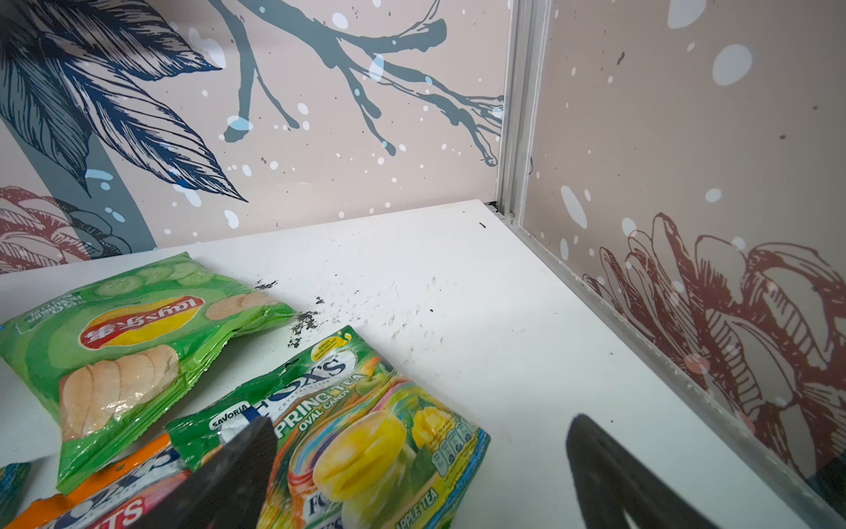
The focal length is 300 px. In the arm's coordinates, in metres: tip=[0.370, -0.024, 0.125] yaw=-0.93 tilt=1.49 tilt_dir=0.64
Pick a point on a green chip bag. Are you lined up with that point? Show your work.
Green chip bag: at (113, 349)
Spot straight below the gripper: below the picture
Error right in the picture ≈ -0.230 m
Error up in the picture ≈ 0.104 m
Picture right, in the arm's axes = (cos(yaw), sin(yaw)) = (cos(-0.93), sin(-0.93)) = (0.598, -0.802)
Picture up, in the arm's axes = (-sin(yaw), cos(yaw)) = (0.802, 0.598)
Move = error right × picture right + error up × picture up = -0.230 × (0.598, -0.802) + 0.104 × (0.802, 0.598) = (-0.054, 0.247) m
Goal = tip + move = (0.370, -0.024) + (-0.054, 0.247) = (0.316, 0.223) m
Length of the move = √((-0.054)² + 0.247²) = 0.253 m
Lined up (within 0.02 m)? 0.253 ≥ 0.02, so no
